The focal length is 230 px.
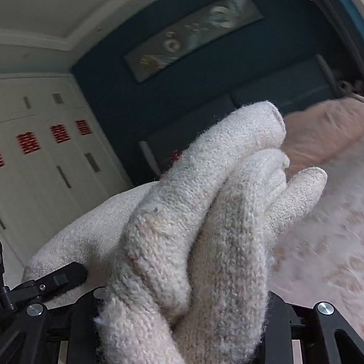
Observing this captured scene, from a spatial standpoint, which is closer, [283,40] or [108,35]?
[283,40]

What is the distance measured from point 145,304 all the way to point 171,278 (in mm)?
12

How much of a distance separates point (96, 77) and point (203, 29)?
4.195ft

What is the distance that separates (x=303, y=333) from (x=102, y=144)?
2496mm

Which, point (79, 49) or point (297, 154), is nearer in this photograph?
point (297, 154)

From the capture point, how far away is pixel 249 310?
2.37 inches

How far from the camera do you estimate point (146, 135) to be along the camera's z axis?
2260mm

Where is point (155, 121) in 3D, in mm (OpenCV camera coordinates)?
(-257, -605, 2185)

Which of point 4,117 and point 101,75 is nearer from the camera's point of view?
point 4,117

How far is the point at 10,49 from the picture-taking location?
1285 mm

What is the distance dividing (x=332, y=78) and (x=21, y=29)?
2.701m

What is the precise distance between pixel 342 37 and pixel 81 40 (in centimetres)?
262.8

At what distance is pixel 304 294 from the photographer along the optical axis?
465 mm

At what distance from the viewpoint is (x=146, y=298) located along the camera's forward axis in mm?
64

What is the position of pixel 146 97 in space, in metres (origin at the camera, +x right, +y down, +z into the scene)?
(-0.354, -0.853, 2.150)

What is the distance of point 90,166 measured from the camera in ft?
6.701

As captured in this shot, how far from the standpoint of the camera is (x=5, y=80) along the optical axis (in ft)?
4.725

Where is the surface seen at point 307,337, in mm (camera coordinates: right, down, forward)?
(48, 58, 61)

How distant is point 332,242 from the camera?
56.6cm

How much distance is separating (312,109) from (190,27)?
4.536ft

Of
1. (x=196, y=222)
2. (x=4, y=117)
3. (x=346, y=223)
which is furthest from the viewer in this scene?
(x=4, y=117)

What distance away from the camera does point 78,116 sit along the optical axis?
7.126 feet

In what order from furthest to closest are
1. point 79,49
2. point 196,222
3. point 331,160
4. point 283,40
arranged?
point 79,49 > point 283,40 > point 331,160 > point 196,222
